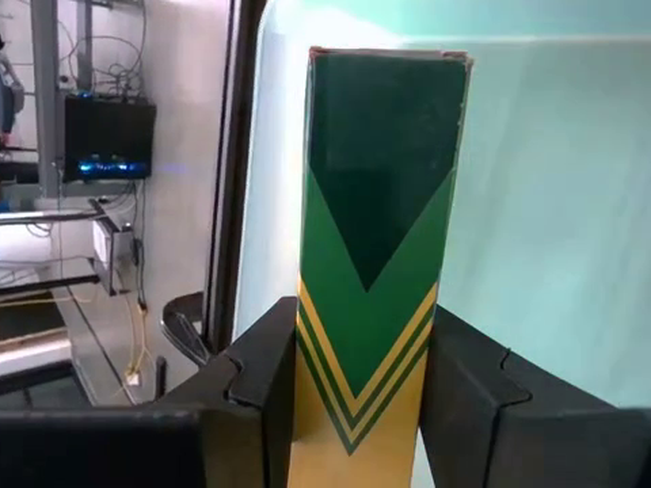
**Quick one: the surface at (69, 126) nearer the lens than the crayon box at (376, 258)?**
No.

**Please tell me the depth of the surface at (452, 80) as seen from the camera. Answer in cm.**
7 cm.

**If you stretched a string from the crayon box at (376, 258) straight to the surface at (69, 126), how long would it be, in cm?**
261 cm.

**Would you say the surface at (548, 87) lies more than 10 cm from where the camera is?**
Yes.

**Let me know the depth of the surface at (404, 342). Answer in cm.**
8 cm.

